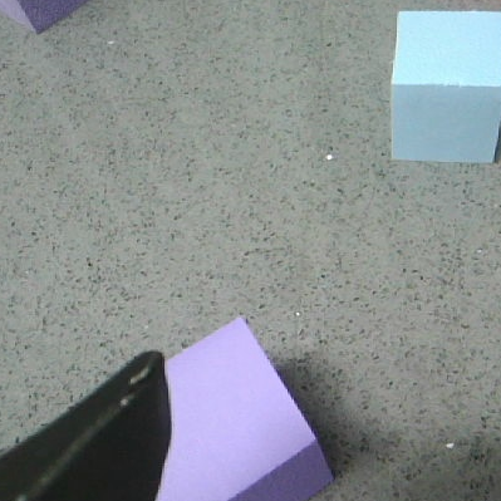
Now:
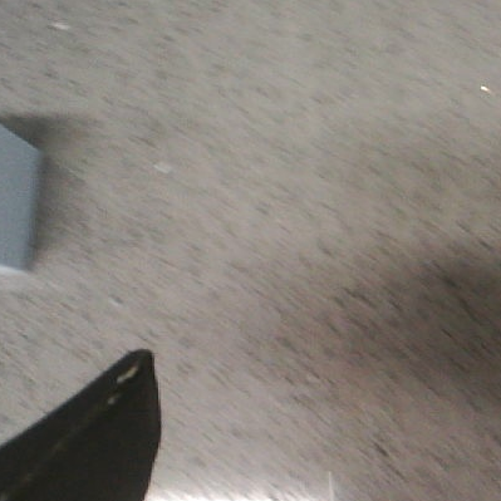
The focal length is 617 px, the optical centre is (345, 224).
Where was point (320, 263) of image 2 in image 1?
[278, 162]
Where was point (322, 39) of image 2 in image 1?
[290, 41]
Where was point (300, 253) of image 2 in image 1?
[264, 157]
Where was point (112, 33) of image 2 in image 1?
[148, 45]
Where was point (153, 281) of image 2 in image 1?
[154, 177]
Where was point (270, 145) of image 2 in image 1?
[248, 97]
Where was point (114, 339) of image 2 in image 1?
[121, 212]
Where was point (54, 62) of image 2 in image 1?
[107, 61]
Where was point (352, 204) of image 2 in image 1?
[304, 127]
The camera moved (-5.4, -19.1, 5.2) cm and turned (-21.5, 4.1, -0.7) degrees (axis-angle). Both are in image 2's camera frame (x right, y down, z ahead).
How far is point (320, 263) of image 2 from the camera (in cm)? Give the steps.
Same point in image 1: (278, 162)
Lens distortion: small
With the camera's turn undone = (278, 162) rotated by (21.5, -4.1, 0.7) degrees = (224, -97)
Shift in y = -97 - 263 = -360 px
Pixels from centre = -97 - 224 = -321 px
Depth = (focal length * move down - pixels from centre * move ahead) / shift = (617 * (-19.1) - (-321) * 5.2) / (-360) = (-11784.7 - (-1669.2)) / (-360) = -10115.5 / (-360) = 28.1 cm
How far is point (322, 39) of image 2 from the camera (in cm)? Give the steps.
Same point in image 1: (290, 41)
Lens distortion: small
With the camera's turn undone = (290, 41) rotated by (21.5, -4.1, 0.7) degrees = (232, -264)
Shift in y = -264 - 39 = -303 px
Pixels from centre = -264 - 224 = -488 px
Depth = (focal length * move down - pixels from centre * move ahead) / shift = (617 * (-19.1) - (-488) * 5.2) / (-303) = (-11784.7 - (-2537.6)) / (-303) = -9247.1 / (-303) = 30.5 cm
